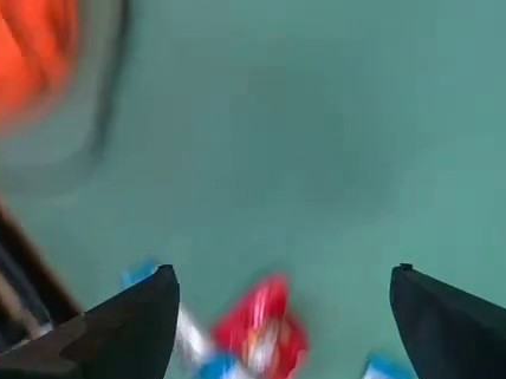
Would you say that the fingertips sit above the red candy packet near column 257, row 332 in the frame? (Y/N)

Y.

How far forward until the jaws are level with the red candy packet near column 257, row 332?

The red candy packet near column 257, row 332: 133 millimeters.

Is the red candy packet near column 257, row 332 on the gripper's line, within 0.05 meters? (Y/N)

N

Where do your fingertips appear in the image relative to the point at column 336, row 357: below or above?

In the image, the fingertips are above the point at column 336, row 357.

